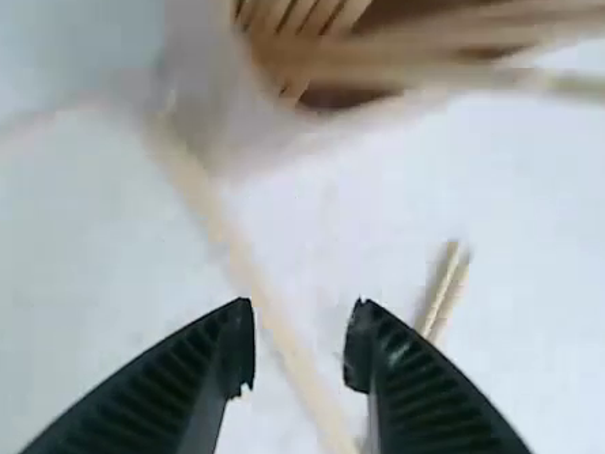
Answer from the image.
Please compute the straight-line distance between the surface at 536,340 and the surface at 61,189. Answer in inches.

9.6 in

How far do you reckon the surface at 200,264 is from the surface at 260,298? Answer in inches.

1.3 in

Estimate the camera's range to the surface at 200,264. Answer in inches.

11.0 in

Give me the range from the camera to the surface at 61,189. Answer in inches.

10.5 in

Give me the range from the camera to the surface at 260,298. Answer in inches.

11.2 in

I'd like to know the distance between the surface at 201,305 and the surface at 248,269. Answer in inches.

1.0 in

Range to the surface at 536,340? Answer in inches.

12.6 in

